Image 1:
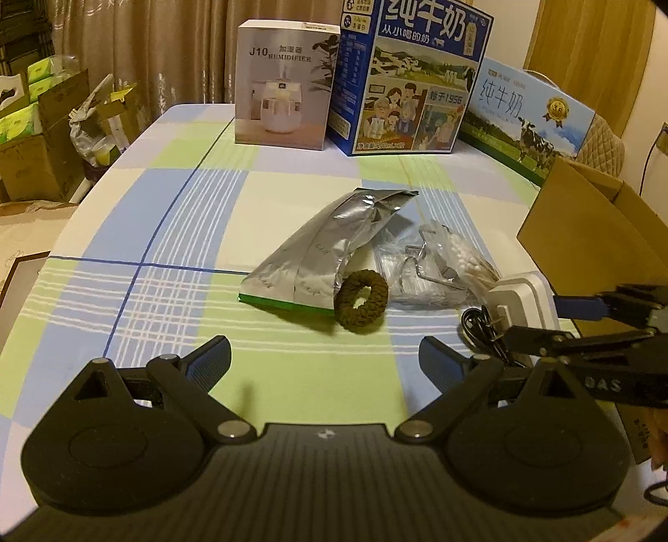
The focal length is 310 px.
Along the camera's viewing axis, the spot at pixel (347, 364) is 22cm out.
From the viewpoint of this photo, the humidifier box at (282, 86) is 37cm away.
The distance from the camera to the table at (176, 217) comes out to 30cm.
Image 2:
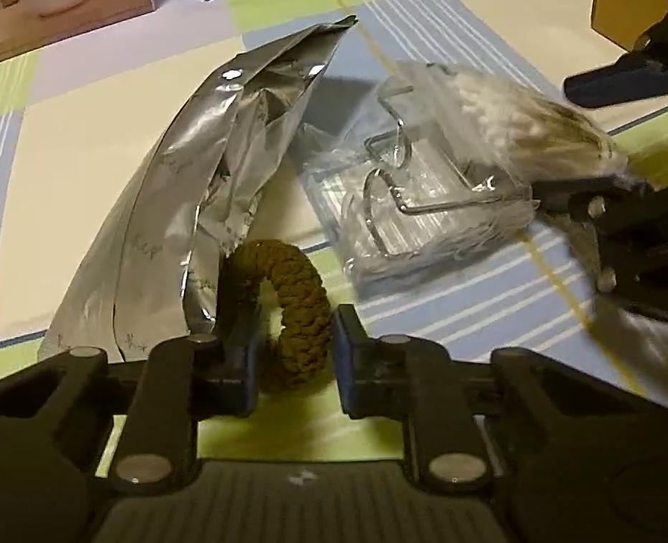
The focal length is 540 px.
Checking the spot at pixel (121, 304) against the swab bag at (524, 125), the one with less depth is the spot at pixel (121, 304).
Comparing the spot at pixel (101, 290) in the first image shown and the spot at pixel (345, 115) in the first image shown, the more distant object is the spot at pixel (345, 115) in the first image shown.
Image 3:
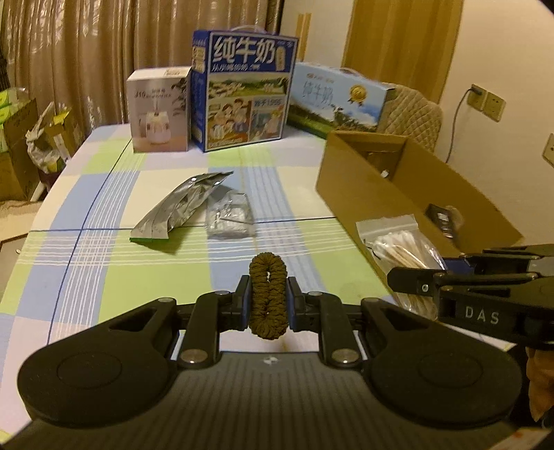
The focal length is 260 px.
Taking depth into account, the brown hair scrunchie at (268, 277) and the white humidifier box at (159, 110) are 49cm apart.
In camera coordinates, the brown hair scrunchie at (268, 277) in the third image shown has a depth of 16cm.
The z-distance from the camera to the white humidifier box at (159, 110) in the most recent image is 49cm.
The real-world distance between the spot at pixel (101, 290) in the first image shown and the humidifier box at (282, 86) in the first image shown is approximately 33cm.
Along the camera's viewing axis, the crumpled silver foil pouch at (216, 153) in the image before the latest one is 17cm out.
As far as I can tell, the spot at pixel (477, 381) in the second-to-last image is 10cm from the camera.
